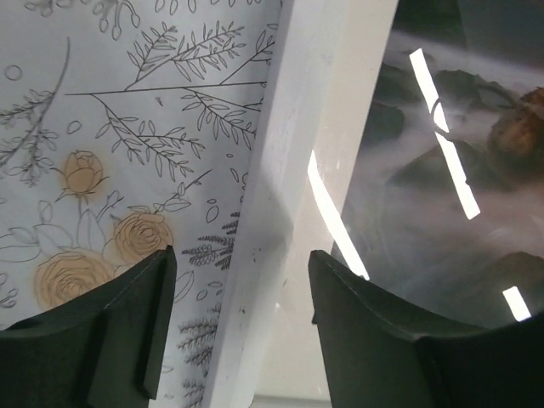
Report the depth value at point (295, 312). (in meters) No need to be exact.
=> 0.19 m.
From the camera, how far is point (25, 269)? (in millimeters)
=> It's 160 mm away.
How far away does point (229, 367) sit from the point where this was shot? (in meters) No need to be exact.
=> Maybe 0.19 m.
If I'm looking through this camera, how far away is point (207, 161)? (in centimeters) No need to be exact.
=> It's 16 cm away.
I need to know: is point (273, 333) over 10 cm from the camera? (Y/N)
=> Y.
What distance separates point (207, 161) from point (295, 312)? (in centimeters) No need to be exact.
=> Looks like 9 cm.
